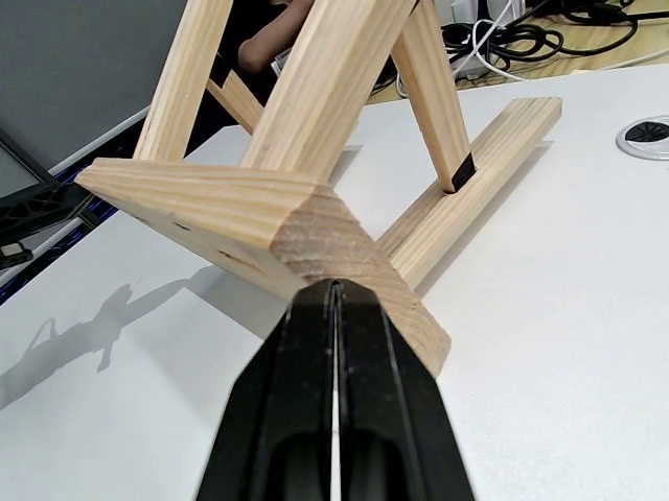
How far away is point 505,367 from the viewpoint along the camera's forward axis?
0.167 m

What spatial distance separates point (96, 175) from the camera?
0.668ft

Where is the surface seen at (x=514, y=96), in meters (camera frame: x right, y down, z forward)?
(0.192, -0.182, 0.337)

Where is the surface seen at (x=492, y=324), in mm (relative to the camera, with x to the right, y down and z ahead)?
(92, 33, 185)

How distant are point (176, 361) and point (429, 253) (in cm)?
23.1

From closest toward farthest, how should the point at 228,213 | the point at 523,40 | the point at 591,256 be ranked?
the point at 228,213, the point at 591,256, the point at 523,40

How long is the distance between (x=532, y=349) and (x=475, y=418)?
4.8 cm

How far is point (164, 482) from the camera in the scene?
0.668ft

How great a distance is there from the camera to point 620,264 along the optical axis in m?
0.178

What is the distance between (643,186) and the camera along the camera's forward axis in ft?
0.671

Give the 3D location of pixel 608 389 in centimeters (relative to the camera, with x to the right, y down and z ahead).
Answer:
(12.5, 5.5, 14.3)

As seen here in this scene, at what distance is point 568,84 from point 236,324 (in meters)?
0.395

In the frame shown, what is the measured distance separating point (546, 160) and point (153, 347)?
0.383m

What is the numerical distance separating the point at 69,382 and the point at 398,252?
1.168ft

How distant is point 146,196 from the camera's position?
144 millimetres

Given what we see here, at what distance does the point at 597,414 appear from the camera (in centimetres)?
13.9

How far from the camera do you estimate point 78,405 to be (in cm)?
29.3

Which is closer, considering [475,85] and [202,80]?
[202,80]

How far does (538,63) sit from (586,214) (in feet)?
0.937

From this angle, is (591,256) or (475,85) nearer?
(591,256)

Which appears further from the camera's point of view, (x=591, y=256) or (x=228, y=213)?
(x=591, y=256)

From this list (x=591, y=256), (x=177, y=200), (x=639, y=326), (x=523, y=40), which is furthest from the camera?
(x=523, y=40)

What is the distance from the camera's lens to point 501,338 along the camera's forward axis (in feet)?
0.581
